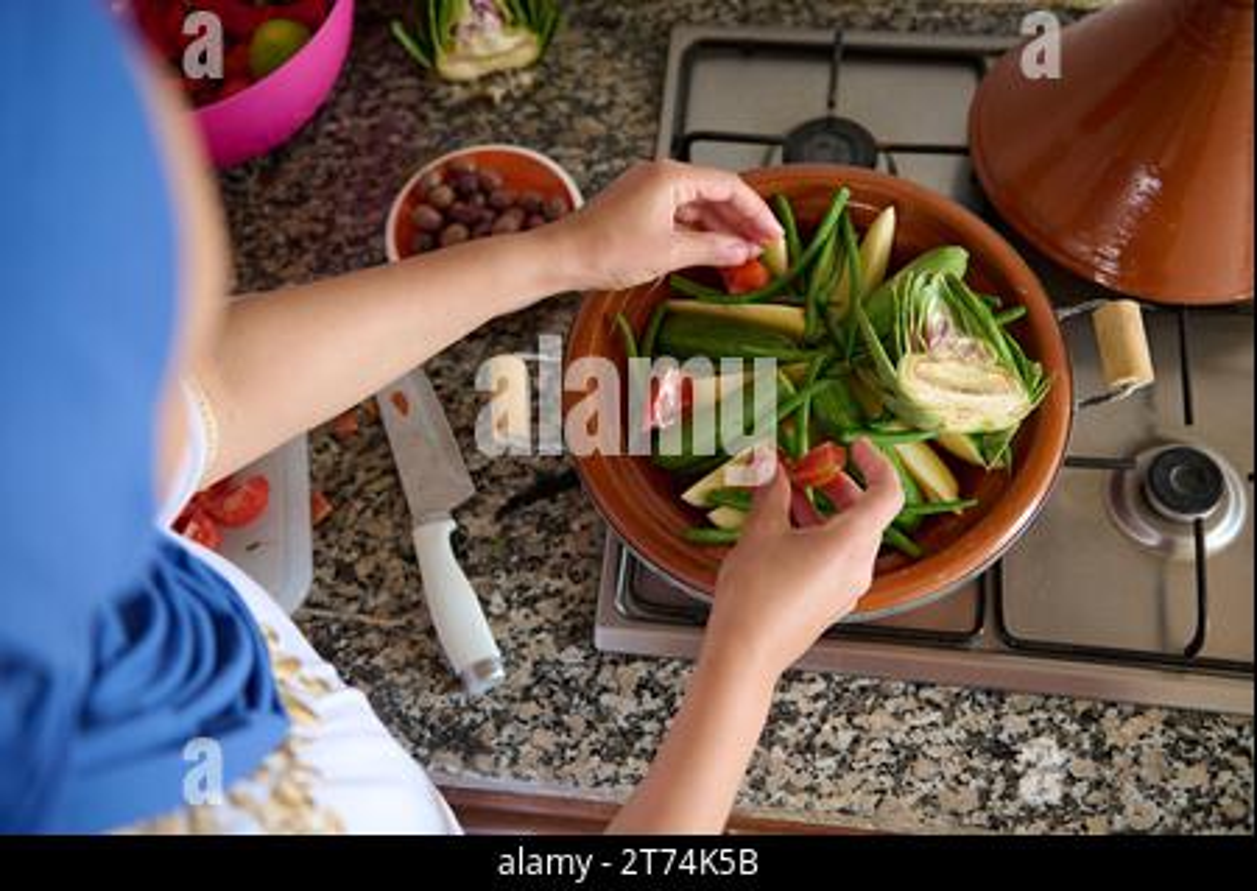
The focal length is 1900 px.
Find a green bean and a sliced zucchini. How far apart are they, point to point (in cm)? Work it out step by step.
Green bean: at (777, 283), depth ≈ 106.2 cm
Sliced zucchini: at (747, 314), depth ≈ 104.9 cm
Offset across the image ≈ 2.6 cm
Depth offset = 106.2 - 104.9 = 1.3 cm
Straight-line distance = sqrt(offset across the image^2 + depth offset^2) = sqrt(2.6^2 + 1.3^2) = 2.9 cm
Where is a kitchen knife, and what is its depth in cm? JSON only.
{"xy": [437, 523], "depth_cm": 109.2}
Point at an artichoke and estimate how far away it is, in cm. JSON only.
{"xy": [945, 358], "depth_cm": 99.1}
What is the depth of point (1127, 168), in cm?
102.7
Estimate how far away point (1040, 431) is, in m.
0.993
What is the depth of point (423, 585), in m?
1.085
